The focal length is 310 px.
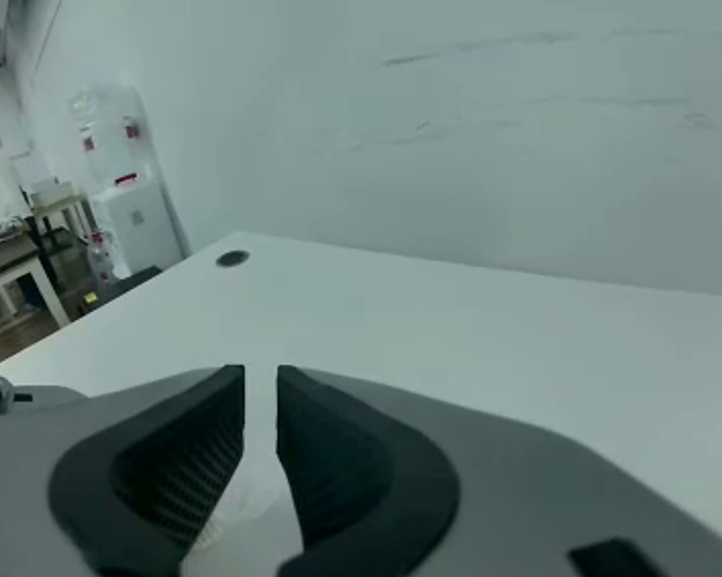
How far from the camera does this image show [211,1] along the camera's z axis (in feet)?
1.77

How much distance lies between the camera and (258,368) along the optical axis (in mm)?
353

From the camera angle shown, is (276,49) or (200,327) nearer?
(200,327)

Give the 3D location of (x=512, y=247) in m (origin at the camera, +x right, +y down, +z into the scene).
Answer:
(0.304, -0.070, 0.628)

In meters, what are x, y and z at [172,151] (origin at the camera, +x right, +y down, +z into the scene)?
(-0.726, -0.528, 0.977)

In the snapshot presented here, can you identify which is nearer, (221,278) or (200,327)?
(200,327)

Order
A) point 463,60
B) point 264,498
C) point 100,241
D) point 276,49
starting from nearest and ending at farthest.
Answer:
point 264,498, point 463,60, point 276,49, point 100,241

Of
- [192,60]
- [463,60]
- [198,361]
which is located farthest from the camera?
[192,60]

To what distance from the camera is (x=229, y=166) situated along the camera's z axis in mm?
872

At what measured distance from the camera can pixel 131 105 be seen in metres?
0.92

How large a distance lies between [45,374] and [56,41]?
96.70 inches

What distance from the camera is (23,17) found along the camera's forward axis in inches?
39.14

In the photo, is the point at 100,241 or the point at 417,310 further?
the point at 100,241

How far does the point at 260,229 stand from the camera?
96.8 cm

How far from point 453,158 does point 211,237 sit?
972 mm

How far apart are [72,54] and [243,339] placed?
7.134 ft

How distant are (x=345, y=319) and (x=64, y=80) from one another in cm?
257.7

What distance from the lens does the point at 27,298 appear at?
5.378 ft

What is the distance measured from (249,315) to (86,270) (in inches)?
120.92

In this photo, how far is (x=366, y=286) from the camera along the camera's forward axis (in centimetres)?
47.0

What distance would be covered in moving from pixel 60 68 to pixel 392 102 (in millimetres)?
2467

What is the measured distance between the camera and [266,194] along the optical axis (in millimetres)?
866

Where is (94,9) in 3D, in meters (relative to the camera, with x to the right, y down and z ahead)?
(-1.162, -1.292, 0.692)
